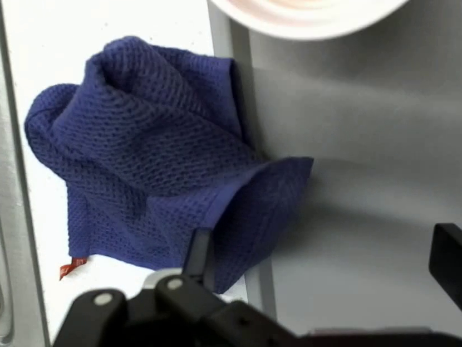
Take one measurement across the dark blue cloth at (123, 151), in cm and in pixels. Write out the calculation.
Actual span ≈ 18.4 cm
Edges: (25, 128), (301, 194)
Span in pixels = √((301 − 25)² + (194 − 128)²) = 284 px
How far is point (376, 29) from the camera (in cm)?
23.9
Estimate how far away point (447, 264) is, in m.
0.150
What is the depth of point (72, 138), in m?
0.232
